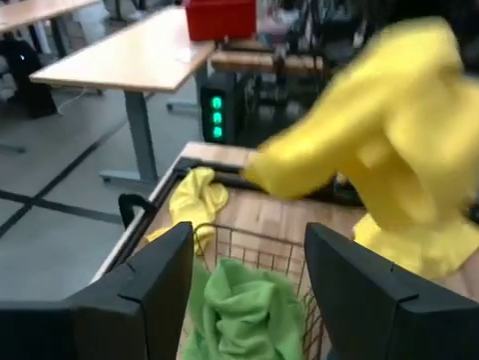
(1) How far am I from the green towel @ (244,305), measured at the fingertips? [m]
Solution: 0.374
